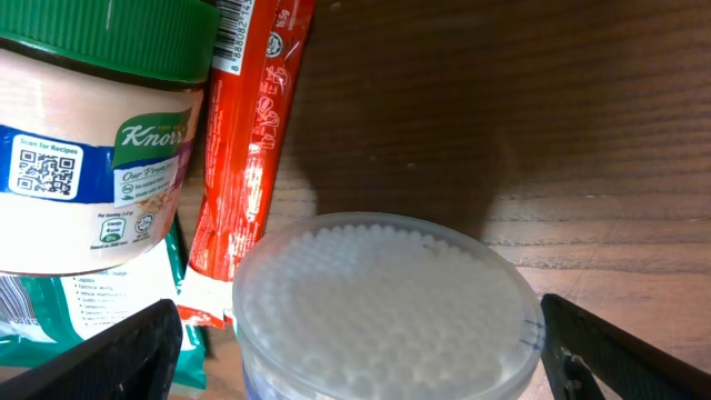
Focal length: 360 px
### Would you say point column 49, row 289 or point column 296, row 92 is farther from the camera?
That would be point column 49, row 289.

### What depth would a depth sensor at the camera report for point column 693, row 342? Use centimetres.
12.6 cm, roughly.

### How much farther from the viewer is point column 659, row 190 than point column 93, row 76? Use centimetres.
3.0 cm more distance.

### Estimate the distance between the camera and point column 639, row 32. Use centimetres.
The camera is 10.2 cm from point column 639, row 32.

### how far away is point column 639, row 32 from point column 693, row 342
Use centimetres.
10.8 cm

